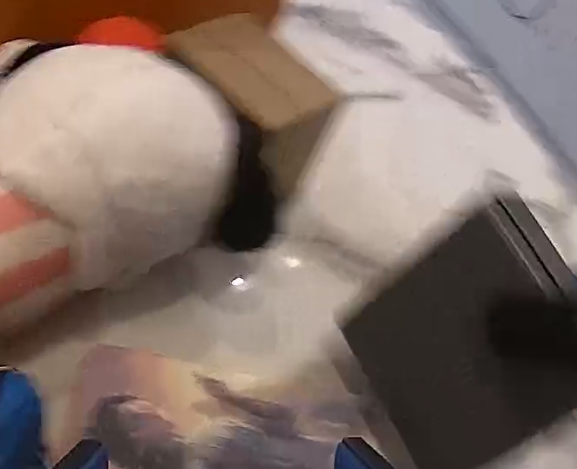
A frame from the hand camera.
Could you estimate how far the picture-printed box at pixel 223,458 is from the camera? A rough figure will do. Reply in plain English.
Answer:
The camera depth at the picture-printed box at pixel 223,458 is 19 centimetres.
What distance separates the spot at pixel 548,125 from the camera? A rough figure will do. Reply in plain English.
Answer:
The range from the camera to the spot at pixel 548,125 is 126 centimetres.
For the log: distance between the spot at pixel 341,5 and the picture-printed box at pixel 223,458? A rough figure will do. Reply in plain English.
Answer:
In the real scene, the spot at pixel 341,5 and the picture-printed box at pixel 223,458 are separated by 33 centimetres, point to point.
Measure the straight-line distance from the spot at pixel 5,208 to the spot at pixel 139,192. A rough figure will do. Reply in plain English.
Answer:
The spot at pixel 5,208 and the spot at pixel 139,192 sit about 4 centimetres from each other.
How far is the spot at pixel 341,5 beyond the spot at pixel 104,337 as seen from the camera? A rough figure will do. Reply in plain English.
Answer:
Compared with the spot at pixel 104,337, the spot at pixel 341,5 is farther from the lens by 20 centimetres.
